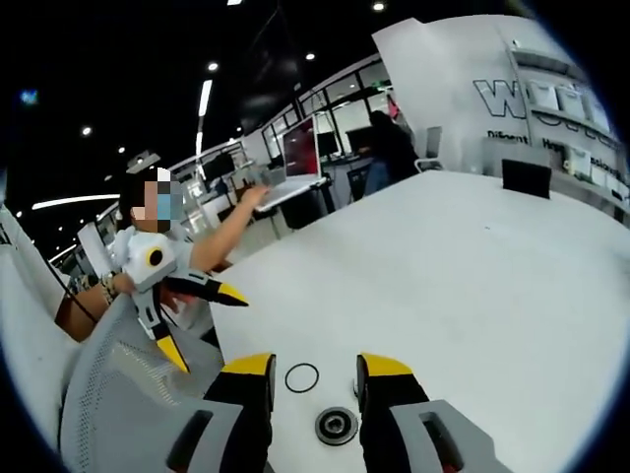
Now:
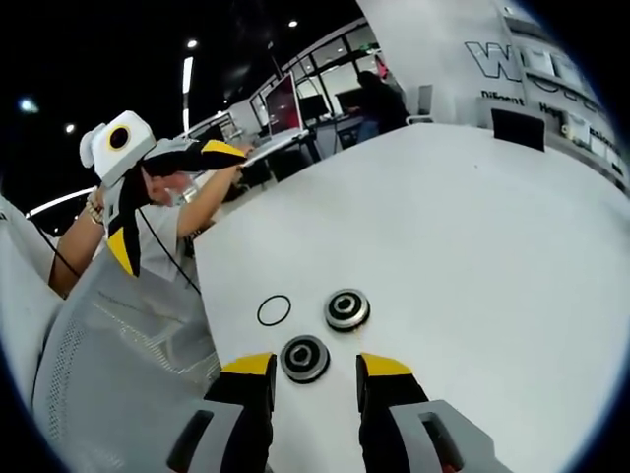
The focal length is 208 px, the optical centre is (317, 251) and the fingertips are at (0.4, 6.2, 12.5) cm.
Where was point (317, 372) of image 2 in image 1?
[348, 438]
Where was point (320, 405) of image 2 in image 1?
[347, 462]
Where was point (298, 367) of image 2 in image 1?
[331, 434]
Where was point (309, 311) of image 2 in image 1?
[338, 383]
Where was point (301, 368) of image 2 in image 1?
[333, 435]
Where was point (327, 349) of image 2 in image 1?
[356, 418]
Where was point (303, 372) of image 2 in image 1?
[334, 439]
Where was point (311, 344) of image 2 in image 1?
[343, 415]
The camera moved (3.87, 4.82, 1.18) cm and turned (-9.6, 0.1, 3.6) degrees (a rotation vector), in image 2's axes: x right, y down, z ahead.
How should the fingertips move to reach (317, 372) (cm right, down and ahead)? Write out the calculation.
In image 1: (348, 438)
Lens distortion: too large to triangulate
Estimated depth ≈ 14.7 cm
Right of the camera ≈ 0.0 cm
Down from the camera ≈ 9.7 cm
Offset = (right, down, depth) - fingertips = (0.0, 9.7, 14.7) - (0.4, 6.2, 12.5) = (-0.4, 3.5, 2.2) cm
Between the fingers? no
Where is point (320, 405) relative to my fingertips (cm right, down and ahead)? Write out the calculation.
In image 1: (347, 462)
Lens distortion: too large to triangulate
Estimated depth ≈ 13.5 cm
Right of the camera ≈ 0.3 cm
Down from the camera ≈ 12.4 cm
Offset = (right, down, depth) - fingertips = (0.3, 12.4, 13.5) - (0.4, 6.2, 12.5) = (-0.1, 6.2, 1.0) cm
Between the fingers? no
